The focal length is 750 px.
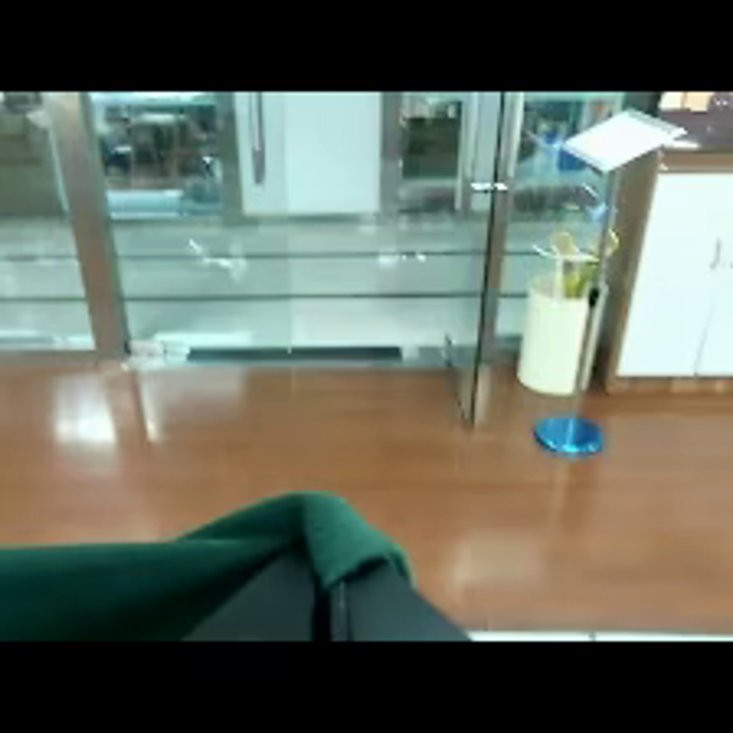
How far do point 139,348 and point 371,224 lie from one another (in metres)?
0.533

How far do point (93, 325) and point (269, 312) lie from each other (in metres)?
0.356

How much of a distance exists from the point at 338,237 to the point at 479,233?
25.8 centimetres

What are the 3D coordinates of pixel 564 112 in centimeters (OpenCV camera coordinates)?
(41.0, -49.1, 125.2)

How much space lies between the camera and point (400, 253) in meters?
1.403

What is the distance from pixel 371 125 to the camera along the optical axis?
50.99 inches

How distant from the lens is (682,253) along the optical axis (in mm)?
1214

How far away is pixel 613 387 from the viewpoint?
1350mm

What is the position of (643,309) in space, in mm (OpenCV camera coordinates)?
(549, -167, 1270)

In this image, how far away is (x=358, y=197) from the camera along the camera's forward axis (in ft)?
4.466

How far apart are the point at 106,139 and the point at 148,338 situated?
389mm

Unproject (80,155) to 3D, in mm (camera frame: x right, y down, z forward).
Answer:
(-422, -448, 1333)

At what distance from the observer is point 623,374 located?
1.329 meters

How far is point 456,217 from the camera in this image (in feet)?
4.454

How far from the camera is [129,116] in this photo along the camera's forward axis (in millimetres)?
1318

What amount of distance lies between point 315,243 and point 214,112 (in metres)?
0.289

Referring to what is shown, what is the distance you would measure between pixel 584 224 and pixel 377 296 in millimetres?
391

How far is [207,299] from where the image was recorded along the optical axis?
1.482 metres
